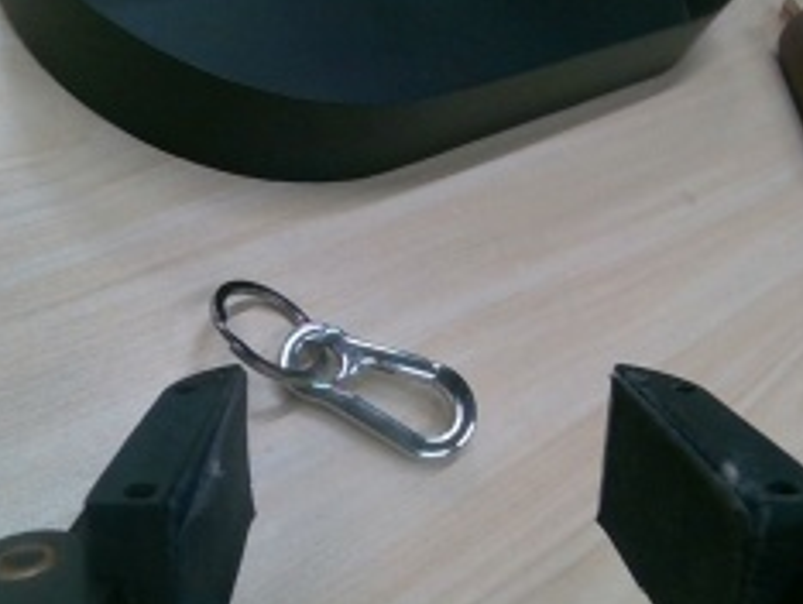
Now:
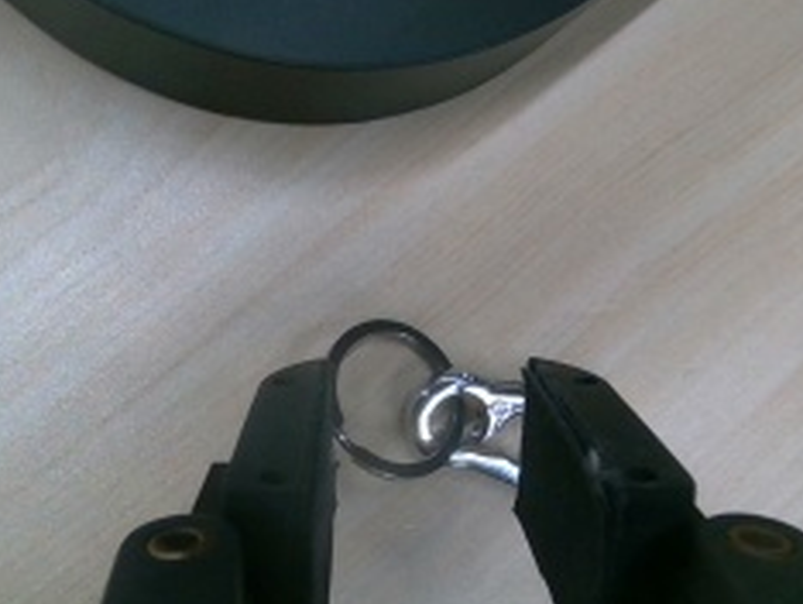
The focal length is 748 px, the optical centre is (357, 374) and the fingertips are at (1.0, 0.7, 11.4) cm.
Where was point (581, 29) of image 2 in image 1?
[426, 167]
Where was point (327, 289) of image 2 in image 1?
[227, 266]
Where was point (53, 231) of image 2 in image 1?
[26, 189]
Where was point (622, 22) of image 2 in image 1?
[454, 171]
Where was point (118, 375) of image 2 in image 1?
[49, 284]
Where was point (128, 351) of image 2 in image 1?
[63, 271]
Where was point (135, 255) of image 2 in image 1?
[86, 215]
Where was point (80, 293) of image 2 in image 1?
[38, 227]
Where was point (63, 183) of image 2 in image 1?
[46, 164]
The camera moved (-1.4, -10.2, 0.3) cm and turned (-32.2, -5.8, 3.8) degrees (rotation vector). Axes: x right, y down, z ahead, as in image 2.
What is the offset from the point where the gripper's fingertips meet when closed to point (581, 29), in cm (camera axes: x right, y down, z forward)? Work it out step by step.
Same point in image 1: (426, 167)
Lens distortion: small
Without the rotation = (426, 167) rotated by (32.2, 5.8, -3.8) degrees = (515, -469)
Disparity in y = -469 - 29 = -498 px
Pixels from centre = -469 - 374 = -843 px
Depth = (focal length * move down - pixels from centre * move ahead) / disparity = (748 * (-10.2) - (-843) * 0.3) / (-498) = (-7629.6 - (-252.9)) / (-498) = -7376.7 / (-498) = 14.8 cm
Right of the camera = (x - centre x) * depth / focal length = (581 - 357) * 14.8 / 748 = 4.4 cm
Down from the camera = (y - centre y) * depth / focal length = (29 - 374) * 14.8 / 748 = -6.8 cm
From the fingertips = (right, down, depth) - fingertips = (4.4, -6.8, 14.8) - (1.0, 0.7, 11.4) = (3.4, -7.5, 3.4) cm
Between the fingers? no
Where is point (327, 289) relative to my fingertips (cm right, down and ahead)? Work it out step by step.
Same point in image 1: (227, 266)
Lens distortion: small
Without the rotation = (227, 266) rotated by (32.2, 5.8, -3.8) degrees = (254, -246)
Disparity in y = -246 - 289 = -535 px
Pixels from centre = -246 - 374 = -620 px
Depth = (focal length * move down - pixels from centre * move ahead) / disparity = (748 * (-10.2) - (-620) * 0.3) / (-535) = (-7629.6 - (-186)) / (-535) = -7443.6 / (-535) = 13.9 cm
Right of the camera = (x - centre x) * depth / focal length = (327 - 357) * 13.9 / 748 = -0.6 cm
Down from the camera = (y - centre y) * depth / focal length = (289 - 374) * 13.9 / 748 = -1.6 cm
From the fingertips = (right, down, depth) - fingertips = (-0.6, -1.6, 13.9) - (1.0, 0.7, 11.4) = (-1.6, -2.3, 2.5) cm
Between the fingers? no
